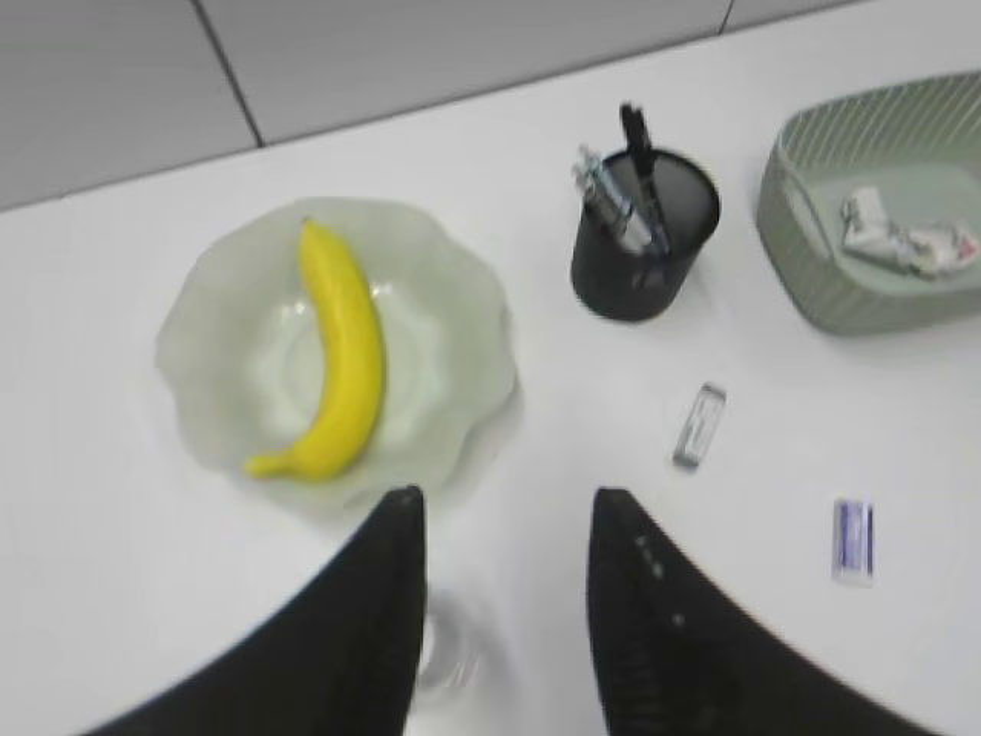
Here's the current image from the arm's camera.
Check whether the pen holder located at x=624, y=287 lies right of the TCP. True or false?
True

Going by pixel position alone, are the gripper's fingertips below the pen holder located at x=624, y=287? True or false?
True

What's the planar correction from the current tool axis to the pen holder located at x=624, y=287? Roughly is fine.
8 cm to the right; 7 cm down

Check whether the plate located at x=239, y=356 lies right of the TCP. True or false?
False

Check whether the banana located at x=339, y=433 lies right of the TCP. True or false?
False

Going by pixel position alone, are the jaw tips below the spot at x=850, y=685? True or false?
False

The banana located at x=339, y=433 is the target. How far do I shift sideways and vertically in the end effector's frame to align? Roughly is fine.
9 cm to the left; 14 cm down

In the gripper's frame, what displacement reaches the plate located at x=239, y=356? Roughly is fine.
17 cm to the left; 11 cm down; 36 cm forward

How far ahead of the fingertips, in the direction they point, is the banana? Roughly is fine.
30 cm

